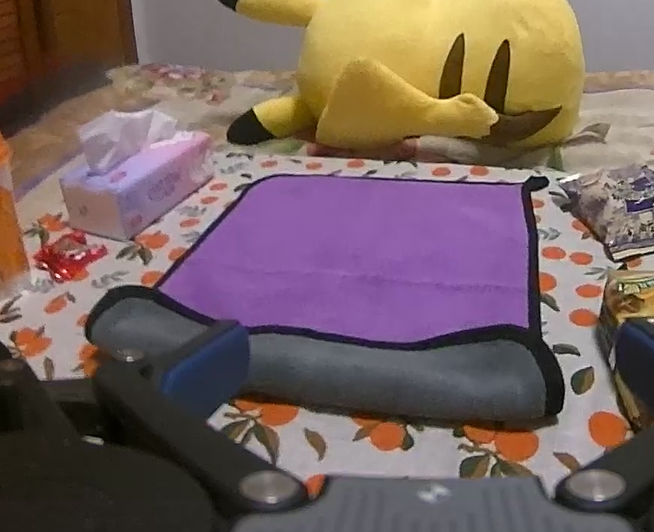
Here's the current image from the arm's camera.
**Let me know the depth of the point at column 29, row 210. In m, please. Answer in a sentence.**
The point at column 29, row 210 has a depth from the camera of 0.595 m.

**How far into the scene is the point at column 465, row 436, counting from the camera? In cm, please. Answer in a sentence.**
Seen from the camera, the point at column 465, row 436 lies at a depth of 29.1 cm.

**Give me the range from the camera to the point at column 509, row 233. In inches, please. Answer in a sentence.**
The point at column 509, row 233 lies at roughly 18.4 in from the camera.

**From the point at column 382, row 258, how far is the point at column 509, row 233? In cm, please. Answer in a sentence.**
The point at column 509, row 233 lies at a distance from the point at column 382, row 258 of about 11.7 cm.

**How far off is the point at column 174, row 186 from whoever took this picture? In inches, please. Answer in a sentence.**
The camera is separated from the point at column 174, row 186 by 22.5 in.

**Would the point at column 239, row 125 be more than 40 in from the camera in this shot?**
No.

